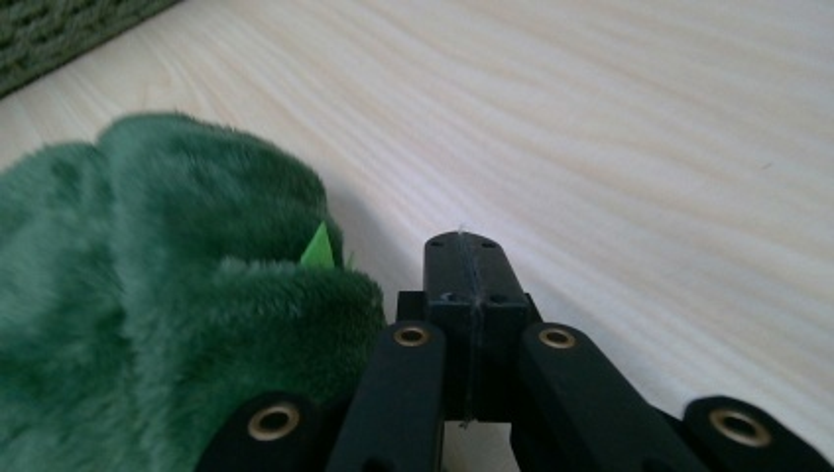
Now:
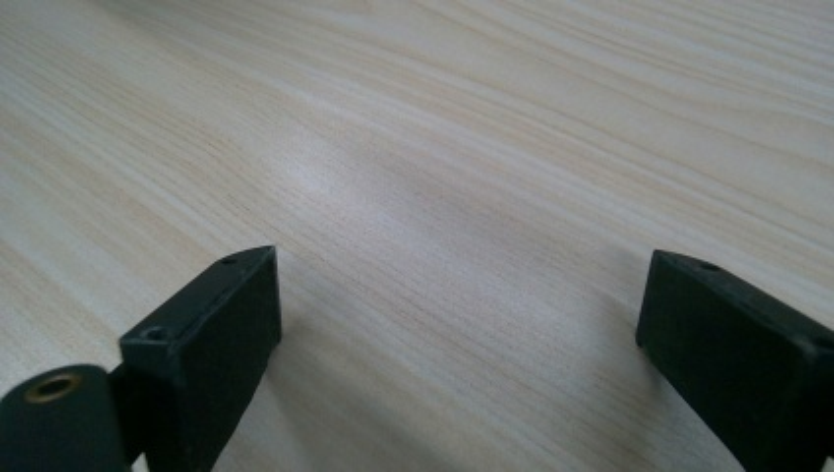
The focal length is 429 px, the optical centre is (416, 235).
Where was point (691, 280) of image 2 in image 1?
on the gripper
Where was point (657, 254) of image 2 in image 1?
on the gripper
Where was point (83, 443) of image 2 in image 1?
on the gripper
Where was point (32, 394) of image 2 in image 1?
on the gripper
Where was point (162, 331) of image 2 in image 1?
on the gripper
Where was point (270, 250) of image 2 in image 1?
on the gripper
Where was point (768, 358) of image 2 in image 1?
on the gripper
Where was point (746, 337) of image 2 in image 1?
on the gripper
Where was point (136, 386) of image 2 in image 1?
on the gripper
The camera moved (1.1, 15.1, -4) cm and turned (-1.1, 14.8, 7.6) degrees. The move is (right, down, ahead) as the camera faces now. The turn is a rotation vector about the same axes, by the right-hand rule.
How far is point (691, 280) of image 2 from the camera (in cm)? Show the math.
Match in image 1: it moves with the camera, so can't triangulate
Estimated depth ≈ 7.2 cm
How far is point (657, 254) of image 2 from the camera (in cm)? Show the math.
Match in image 1: it moves with the camera, so can't triangulate
Estimated depth ≈ 8.0 cm
